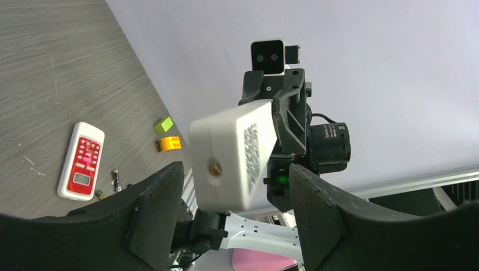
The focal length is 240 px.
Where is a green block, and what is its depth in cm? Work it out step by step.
Position in the image: (164, 125)
Edge pixels: (156, 130), (172, 121)
Apparent span = √((172 - 156)² + (130 - 121)²) = 18 px
True span ≈ 5.1 cm
Distance from the camera = focal length · true span / apparent span = 240 · 5.1 / 18 = 68.0 cm
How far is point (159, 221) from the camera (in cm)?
10.2
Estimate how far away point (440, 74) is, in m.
0.592
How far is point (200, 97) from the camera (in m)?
0.709
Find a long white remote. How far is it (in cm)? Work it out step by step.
Position in the image: (77, 183)
Edge pixels: (73, 199), (93, 126)
Apparent span = √((93 - 73)² + (199 - 126)²) = 76 px
True span ≈ 13.3 cm
Distance from the camera = focal length · true span / apparent span = 240 · 13.3 / 76 = 42.0 cm
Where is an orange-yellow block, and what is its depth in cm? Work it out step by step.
Position in the image: (170, 143)
Edge pixels: (159, 144), (180, 142)
Apparent span = √((180 - 159)² + (144 - 142)²) = 21 px
True span ≈ 5.3 cm
Distance from the camera = focal length · true span / apparent span = 240 · 5.3 / 21 = 60.6 cm
